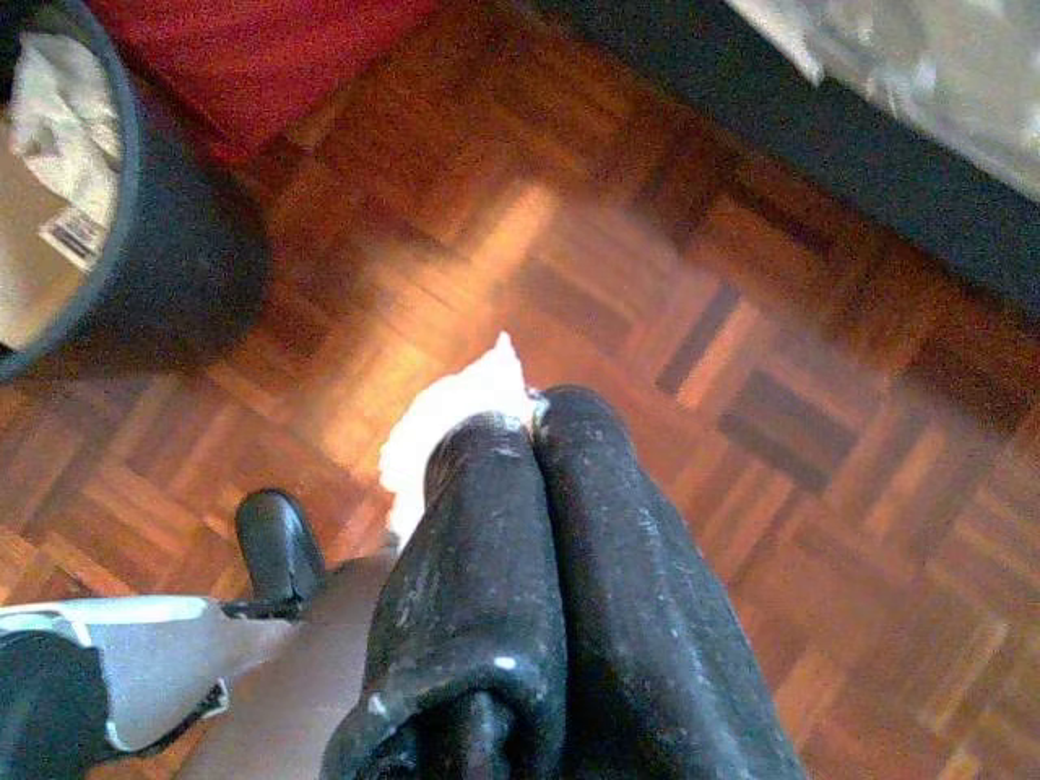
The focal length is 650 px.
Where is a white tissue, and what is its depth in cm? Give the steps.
Location: (62, 112)
Opposite edges: (56, 192), (77, 42)
Apparent span = sqrt((77 - 56)^2 + (192 - 42)^2) = 151 px
Real span ≈ 11.3 cm
Distance = focal length * real span / apparent span = 650 * 11.3 / 151 = 48.6 cm
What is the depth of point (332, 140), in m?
0.67
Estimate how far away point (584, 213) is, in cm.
67.4
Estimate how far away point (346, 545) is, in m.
0.67
